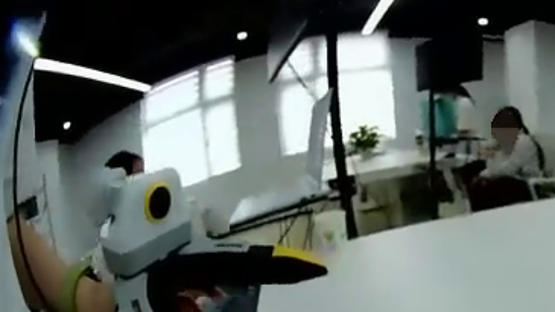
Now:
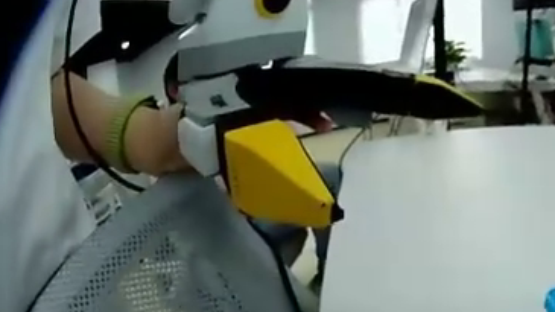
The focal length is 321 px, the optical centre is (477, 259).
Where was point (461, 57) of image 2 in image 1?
[374, 141]
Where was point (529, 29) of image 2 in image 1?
[433, 109]
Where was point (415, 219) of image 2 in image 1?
out of view
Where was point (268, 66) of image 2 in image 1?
[165, 256]
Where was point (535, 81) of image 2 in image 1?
[444, 159]
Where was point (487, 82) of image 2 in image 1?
[398, 168]
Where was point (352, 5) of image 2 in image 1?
[270, 94]
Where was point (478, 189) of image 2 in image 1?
[371, 305]
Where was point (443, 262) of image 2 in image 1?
out of view
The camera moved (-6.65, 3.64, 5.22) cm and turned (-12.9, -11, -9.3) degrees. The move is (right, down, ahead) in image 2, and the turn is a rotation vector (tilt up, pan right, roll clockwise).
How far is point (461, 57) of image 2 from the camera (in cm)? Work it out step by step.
Match in image 1: (374, 141)
Lens distortion: too large to triangulate
Depth by eye: about 268.5 cm
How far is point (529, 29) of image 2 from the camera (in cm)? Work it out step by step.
Match in image 1: (433, 109)
Lens distortion: too large to triangulate
Depth by eye: about 140.5 cm
